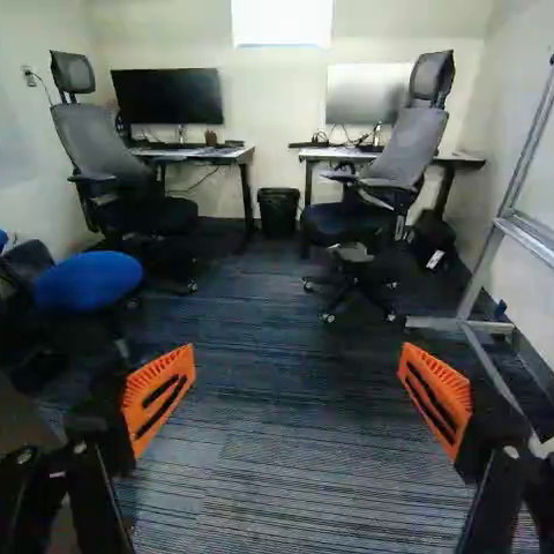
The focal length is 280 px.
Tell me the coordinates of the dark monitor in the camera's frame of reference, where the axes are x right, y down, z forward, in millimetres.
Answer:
[-930, -1463, 2095]
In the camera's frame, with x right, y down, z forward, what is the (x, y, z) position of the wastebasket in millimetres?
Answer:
[-104, -755, 2420]
